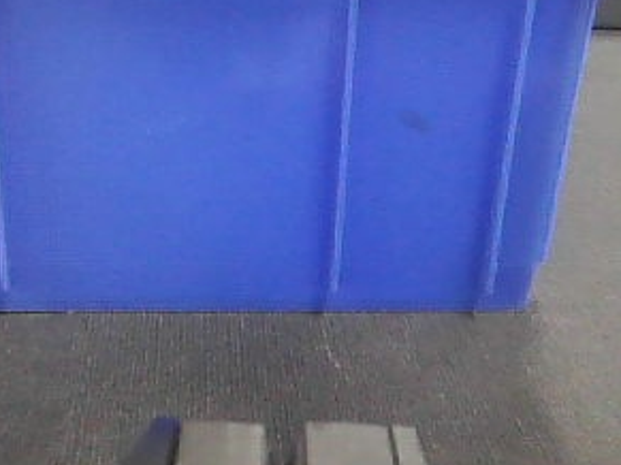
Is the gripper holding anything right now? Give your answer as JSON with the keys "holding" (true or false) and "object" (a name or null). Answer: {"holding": false, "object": null}
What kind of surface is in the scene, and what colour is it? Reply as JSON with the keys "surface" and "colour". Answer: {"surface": "carpet-like textured floor", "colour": "grey"}
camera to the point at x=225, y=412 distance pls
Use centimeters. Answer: 37.2 centimeters.
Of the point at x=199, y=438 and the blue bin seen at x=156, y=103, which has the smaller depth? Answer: The point at x=199, y=438.
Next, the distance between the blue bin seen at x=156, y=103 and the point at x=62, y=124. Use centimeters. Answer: 3.6 centimeters.
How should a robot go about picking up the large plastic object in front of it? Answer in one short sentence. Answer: Grip it by an upper edge or rim rather than its broad flat side, and lift it slowly in case it has something inside.
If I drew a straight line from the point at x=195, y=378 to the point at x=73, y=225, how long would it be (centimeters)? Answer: 8.0 centimeters.
